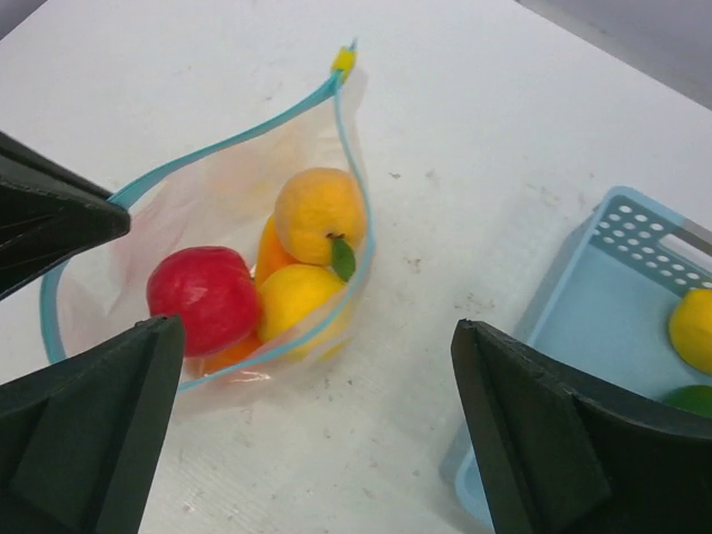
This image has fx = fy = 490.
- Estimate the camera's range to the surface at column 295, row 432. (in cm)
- Approximately 42.0 cm.
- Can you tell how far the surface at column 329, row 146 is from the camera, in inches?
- Approximately 19.9 in.
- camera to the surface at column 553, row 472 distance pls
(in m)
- Approximately 0.088 m.
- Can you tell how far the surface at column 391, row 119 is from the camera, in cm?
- Approximately 52.2 cm.
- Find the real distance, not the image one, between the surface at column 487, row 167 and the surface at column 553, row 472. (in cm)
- Approximately 46.0 cm.
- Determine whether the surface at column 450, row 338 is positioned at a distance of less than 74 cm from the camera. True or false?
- True.
